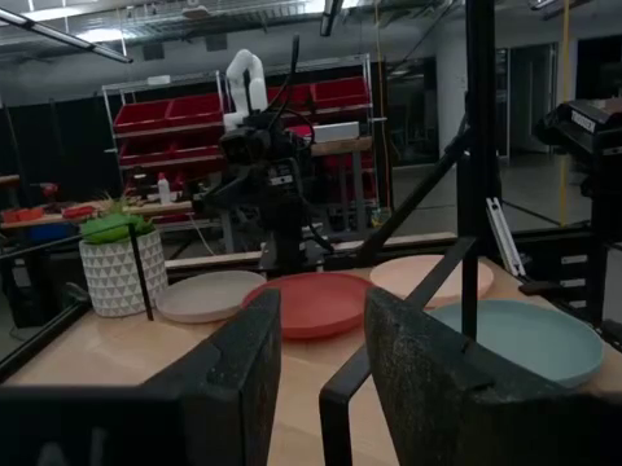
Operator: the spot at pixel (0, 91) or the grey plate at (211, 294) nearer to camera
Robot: The grey plate at (211, 294).
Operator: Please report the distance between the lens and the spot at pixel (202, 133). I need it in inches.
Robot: Around 159.1 inches.
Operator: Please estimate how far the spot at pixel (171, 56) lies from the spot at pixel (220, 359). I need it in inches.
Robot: Around 204.0 inches.
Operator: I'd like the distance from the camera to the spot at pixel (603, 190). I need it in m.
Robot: Around 0.787 meters.
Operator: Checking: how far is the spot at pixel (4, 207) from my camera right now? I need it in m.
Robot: Around 3.672 meters.
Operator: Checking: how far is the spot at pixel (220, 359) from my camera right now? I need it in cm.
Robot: Around 6.6 centimeters.
